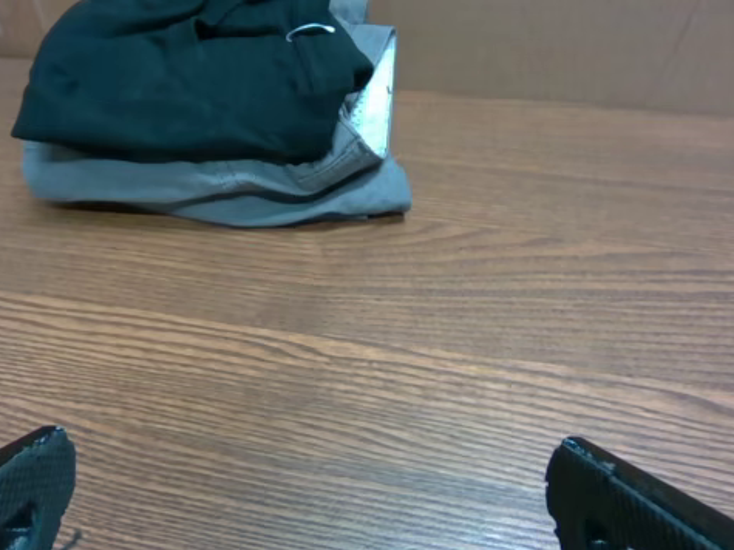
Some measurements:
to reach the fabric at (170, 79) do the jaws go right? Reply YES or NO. NO
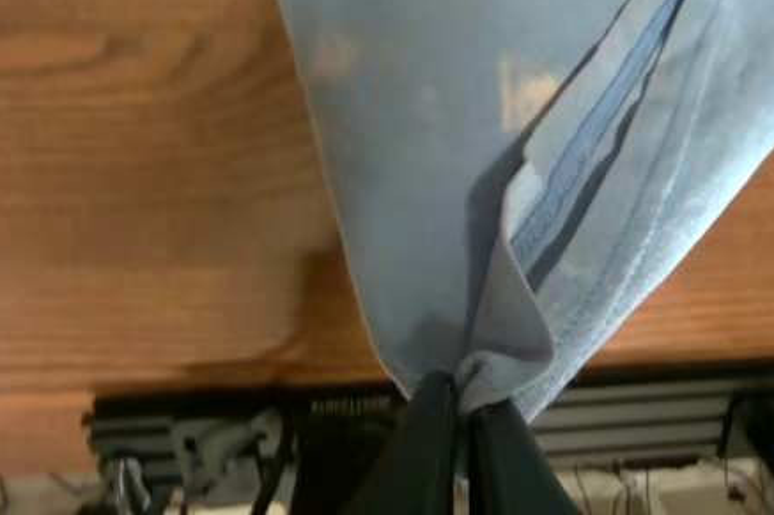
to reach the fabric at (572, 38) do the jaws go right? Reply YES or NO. YES
